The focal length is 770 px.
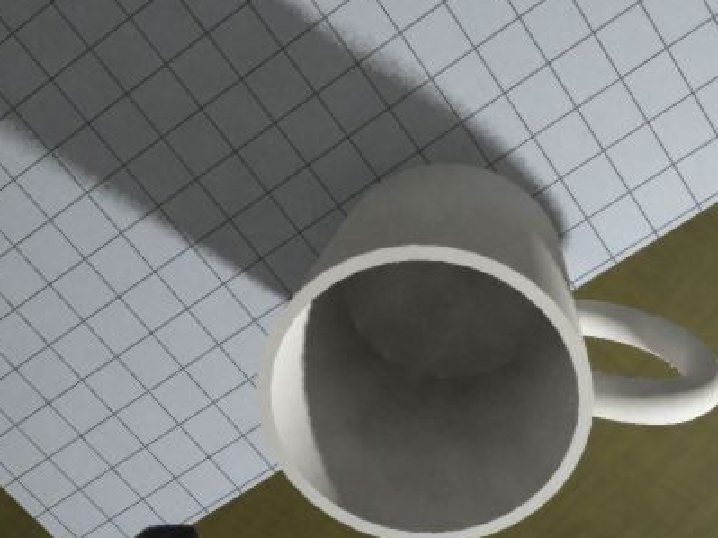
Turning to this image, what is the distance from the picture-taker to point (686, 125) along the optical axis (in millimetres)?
203

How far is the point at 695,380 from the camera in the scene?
166 millimetres

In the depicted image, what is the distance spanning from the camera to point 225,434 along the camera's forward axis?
0.861 ft

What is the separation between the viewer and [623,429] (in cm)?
23.9

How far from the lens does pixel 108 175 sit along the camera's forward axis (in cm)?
23.9

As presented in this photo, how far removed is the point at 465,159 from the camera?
21.8 cm

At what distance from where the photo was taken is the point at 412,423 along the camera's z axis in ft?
0.696

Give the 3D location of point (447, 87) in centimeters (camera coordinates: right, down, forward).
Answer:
(2.5, -5.0, 21.2)

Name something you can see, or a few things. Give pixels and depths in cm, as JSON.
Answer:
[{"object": "mug", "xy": [452, 362], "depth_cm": 23.6}]

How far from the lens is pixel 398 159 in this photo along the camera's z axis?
0.222m
